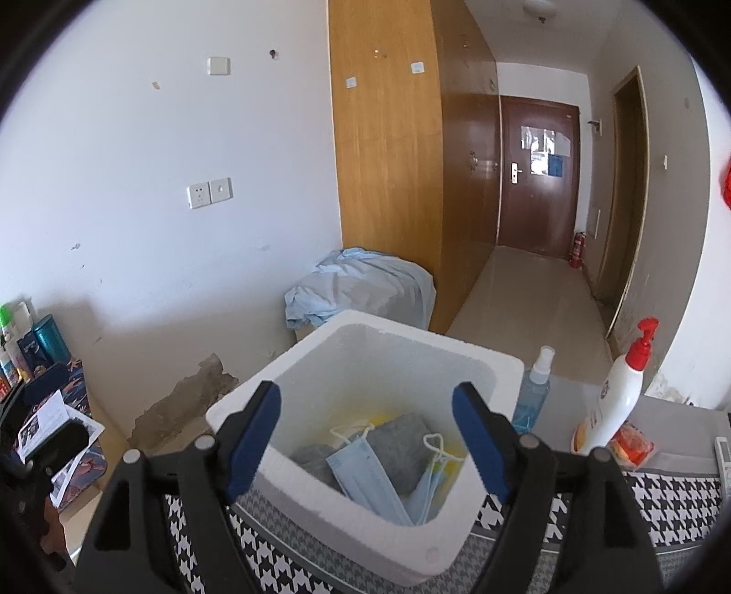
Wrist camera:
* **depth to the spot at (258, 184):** 0.99 metres.
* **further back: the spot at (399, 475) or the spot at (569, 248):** The spot at (569, 248).
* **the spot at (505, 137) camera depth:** 2.61 metres.
